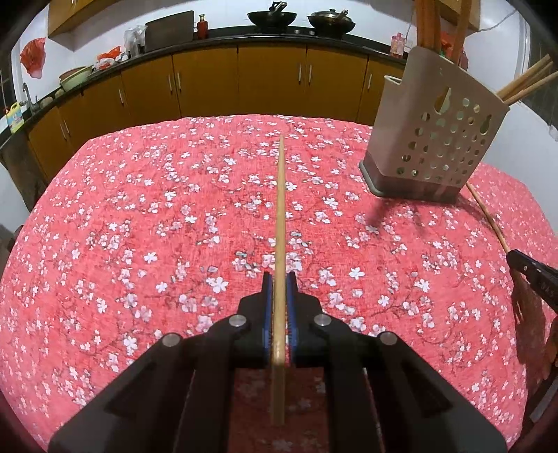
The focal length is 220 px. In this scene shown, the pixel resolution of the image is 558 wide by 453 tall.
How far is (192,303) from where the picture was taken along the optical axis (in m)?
0.12

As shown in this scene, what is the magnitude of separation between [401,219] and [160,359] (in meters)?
0.20

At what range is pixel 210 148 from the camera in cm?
22.5

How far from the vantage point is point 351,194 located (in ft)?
0.62

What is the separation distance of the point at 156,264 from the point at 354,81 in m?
1.39

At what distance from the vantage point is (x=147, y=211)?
16.3 centimetres

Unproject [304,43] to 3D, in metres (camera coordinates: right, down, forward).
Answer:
(0.145, -1.008, 0.846)

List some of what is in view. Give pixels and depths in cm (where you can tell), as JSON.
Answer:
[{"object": "beige perforated utensil holder", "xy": [432, 139], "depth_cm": 13.6}, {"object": "wooden chopstick", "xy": [279, 216]}, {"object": "red floral tablecloth", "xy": [139, 226], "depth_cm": 15.2}]

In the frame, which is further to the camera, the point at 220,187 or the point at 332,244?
the point at 220,187

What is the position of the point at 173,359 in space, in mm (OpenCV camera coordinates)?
(-35, 43, 54)

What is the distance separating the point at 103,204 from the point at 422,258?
303mm

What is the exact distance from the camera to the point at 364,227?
164 millimetres

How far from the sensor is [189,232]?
0.500ft

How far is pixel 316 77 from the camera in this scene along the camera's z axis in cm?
101.3

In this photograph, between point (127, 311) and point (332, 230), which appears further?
point (332, 230)

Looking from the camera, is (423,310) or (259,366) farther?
(423,310)

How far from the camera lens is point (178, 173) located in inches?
7.77

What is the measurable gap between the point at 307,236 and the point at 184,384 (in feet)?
0.41
